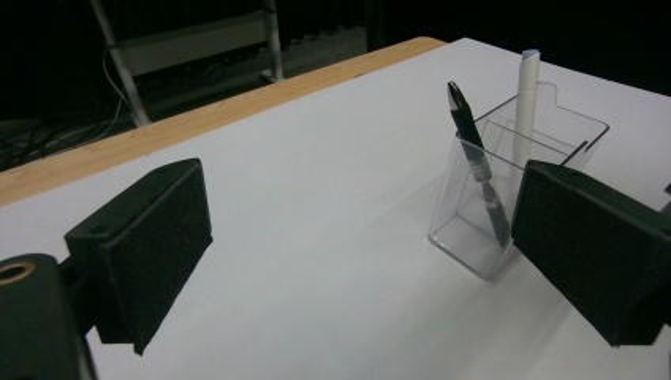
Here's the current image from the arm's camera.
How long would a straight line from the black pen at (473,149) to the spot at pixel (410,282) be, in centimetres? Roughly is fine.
about 11 cm
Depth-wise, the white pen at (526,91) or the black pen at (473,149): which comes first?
the black pen
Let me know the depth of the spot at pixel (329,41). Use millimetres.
about 2545 mm
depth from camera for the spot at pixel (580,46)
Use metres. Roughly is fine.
about 0.81 m
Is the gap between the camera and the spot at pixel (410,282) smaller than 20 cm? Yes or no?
no
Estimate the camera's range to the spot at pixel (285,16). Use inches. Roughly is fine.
about 93 in
